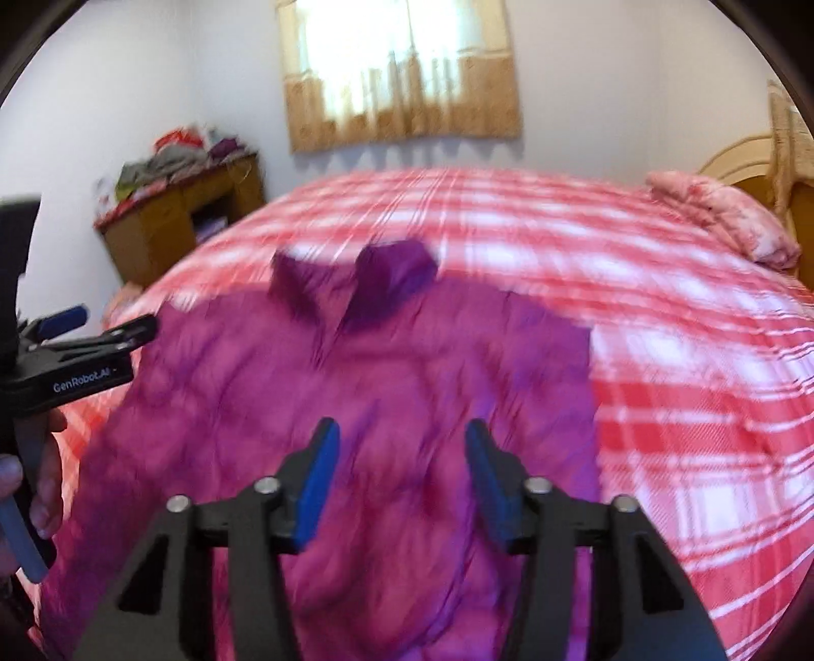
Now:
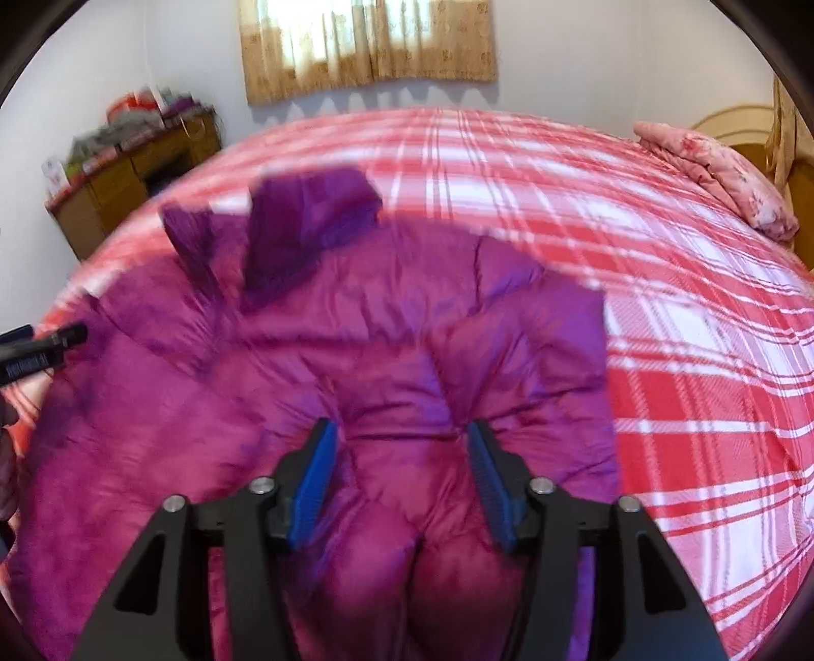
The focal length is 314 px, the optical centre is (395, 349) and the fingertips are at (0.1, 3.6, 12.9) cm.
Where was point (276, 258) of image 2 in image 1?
[370, 304]
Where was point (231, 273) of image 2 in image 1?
[330, 312]
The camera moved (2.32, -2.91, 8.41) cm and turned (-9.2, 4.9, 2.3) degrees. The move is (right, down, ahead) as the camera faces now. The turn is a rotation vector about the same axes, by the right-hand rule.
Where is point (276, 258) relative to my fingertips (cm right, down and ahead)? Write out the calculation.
Match in image 1: (370, 304)
Lens distortion: too large to triangulate
Depth: about 16.8 cm
Right of the camera: about -6.9 cm
Down from the camera: about -5.3 cm
Offset = (right, down, depth) - fingertips = (-6.9, -5.3, 16.8) - (0.1, 3.6, 12.9) = (-7.0, -8.9, 3.9) cm
Between the fingers? no
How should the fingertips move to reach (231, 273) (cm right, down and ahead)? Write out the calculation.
Match in image 1: (330, 312)
Lens distortion: too large to triangulate
Depth: about 19.7 cm
Right of the camera: about -11.7 cm
Down from the camera: about -5.4 cm
Offset = (right, down, depth) - fingertips = (-11.7, -5.4, 19.7) - (0.1, 3.6, 12.9) = (-11.8, -9.0, 6.8) cm
Between the fingers? no
